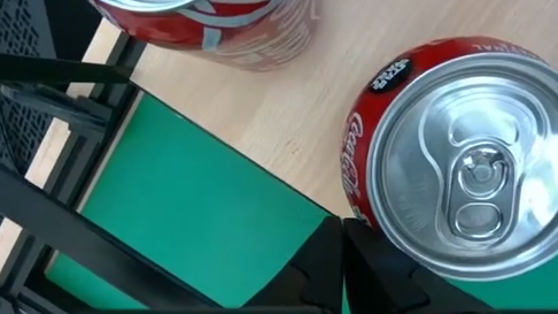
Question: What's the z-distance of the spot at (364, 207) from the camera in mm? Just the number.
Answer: 92

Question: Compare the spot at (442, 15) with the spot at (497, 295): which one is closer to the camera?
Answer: spot at (442, 15)

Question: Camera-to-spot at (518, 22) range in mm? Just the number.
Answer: 185

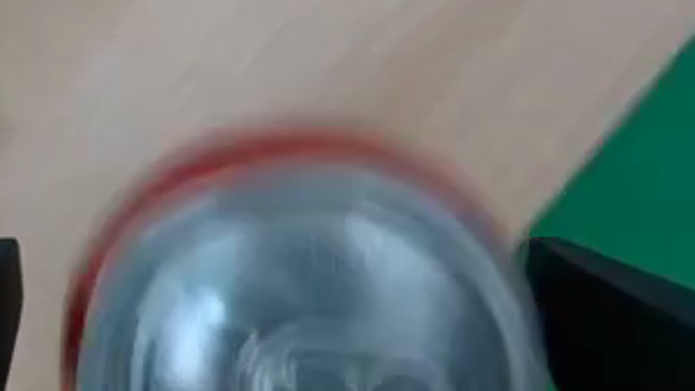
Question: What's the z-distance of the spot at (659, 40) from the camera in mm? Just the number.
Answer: 231

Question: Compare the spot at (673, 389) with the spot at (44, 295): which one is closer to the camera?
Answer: spot at (673, 389)

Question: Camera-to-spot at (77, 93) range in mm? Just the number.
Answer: 205

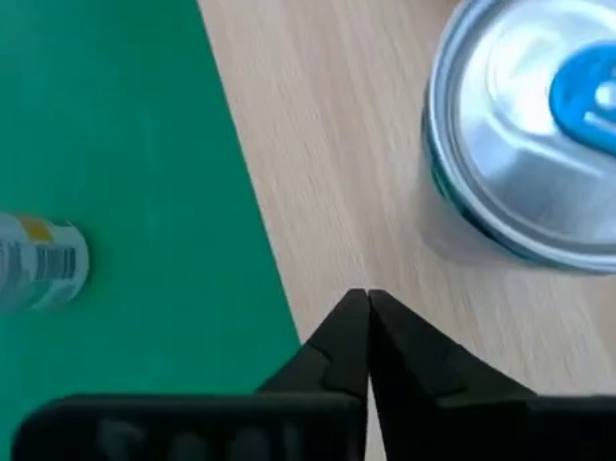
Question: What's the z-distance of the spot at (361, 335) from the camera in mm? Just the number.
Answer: 78

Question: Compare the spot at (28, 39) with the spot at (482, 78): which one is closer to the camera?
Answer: spot at (482, 78)

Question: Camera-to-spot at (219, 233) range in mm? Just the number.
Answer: 265

